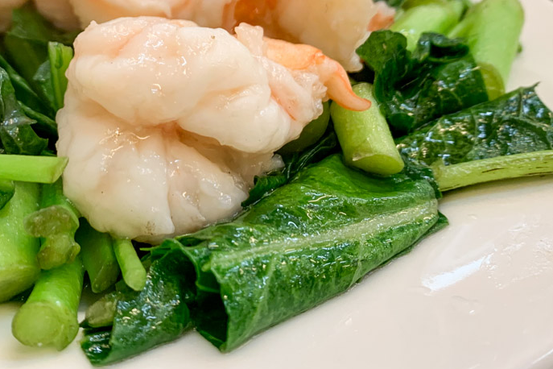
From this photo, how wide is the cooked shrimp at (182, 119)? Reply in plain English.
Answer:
A gripper closing on the cooked shrimp at (182, 119) needs an opening of about 5.9 cm.
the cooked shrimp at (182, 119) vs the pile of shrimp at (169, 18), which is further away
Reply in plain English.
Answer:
When the cooked shrimp at (182, 119) and the pile of shrimp at (169, 18) are compared by camera distance, the farther is the pile of shrimp.
